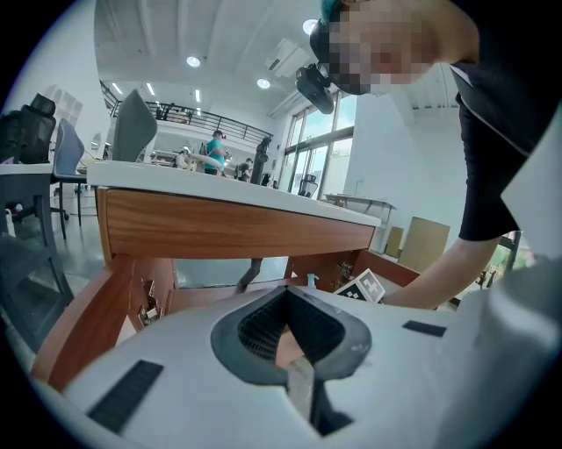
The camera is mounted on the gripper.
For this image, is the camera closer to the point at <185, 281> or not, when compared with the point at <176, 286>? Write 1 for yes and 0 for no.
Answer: 0
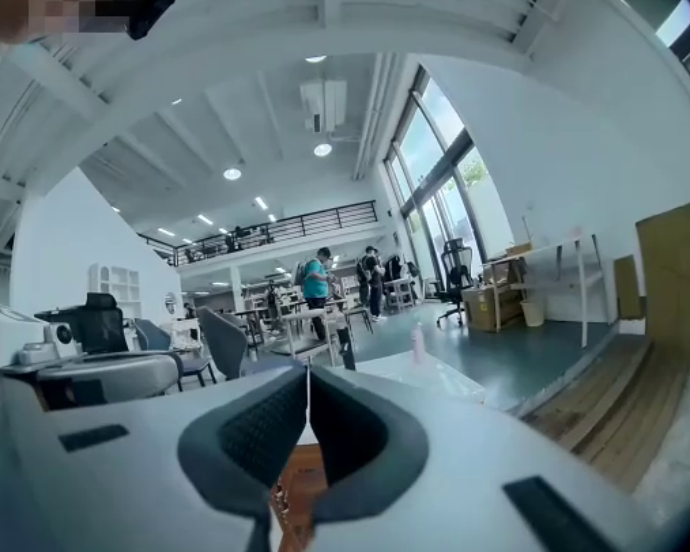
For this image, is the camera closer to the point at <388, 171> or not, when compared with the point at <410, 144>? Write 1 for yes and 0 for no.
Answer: 0
